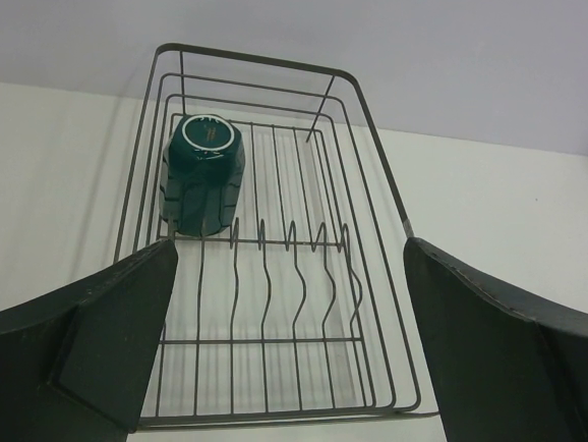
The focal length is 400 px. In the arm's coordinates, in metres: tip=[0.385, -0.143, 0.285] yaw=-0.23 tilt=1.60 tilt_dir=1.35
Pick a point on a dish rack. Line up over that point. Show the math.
Dish rack: pixel (284, 332)
Going straight down, the gripper lands at: (215, 417)
Gap right in the image ≈ 0.057 m
Gap up in the image ≈ 0.080 m
Image right, in the arm's axes = (cos(yaw), sin(yaw)) = (cos(-0.23), sin(-0.23)) = (0.974, -0.228)
Image up, in the arm's axes = (-sin(yaw), cos(yaw)) = (0.228, 0.974)
Move = gap right × image right + gap up × image up = 0.057 × (0.974, -0.228) + 0.080 × (0.228, 0.974) = (0.074, 0.065) m
New position = tip + move = (0.385, -0.143) + (0.074, 0.065) = (0.459, -0.078) m
Distance to move = √(0.074² + 0.065²) = 0.098 m
Lined up before moving (within 0.02 m)? 0.098 ≥ 0.02, so no
